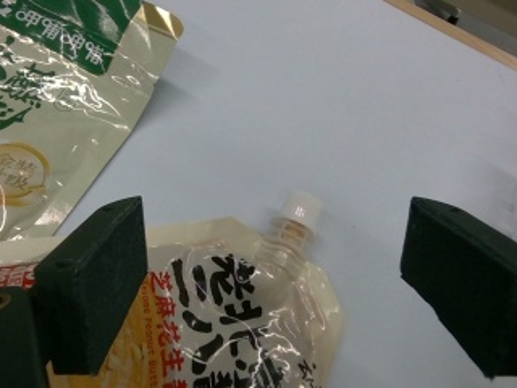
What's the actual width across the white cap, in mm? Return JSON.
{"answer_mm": 18}
